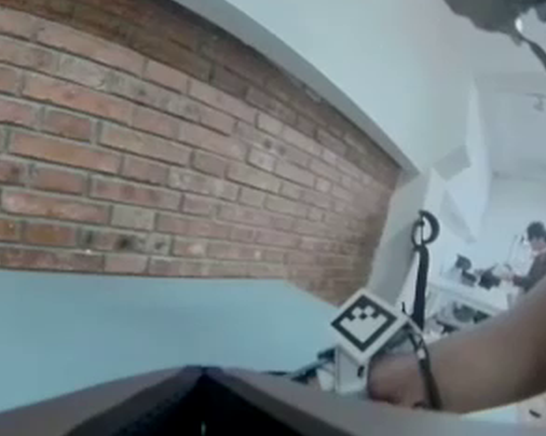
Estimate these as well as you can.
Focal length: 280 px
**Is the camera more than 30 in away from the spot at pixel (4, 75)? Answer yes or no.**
no

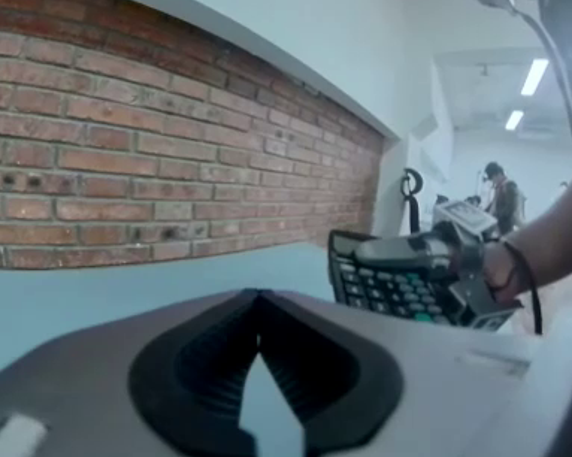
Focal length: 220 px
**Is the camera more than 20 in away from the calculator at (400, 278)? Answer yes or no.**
no

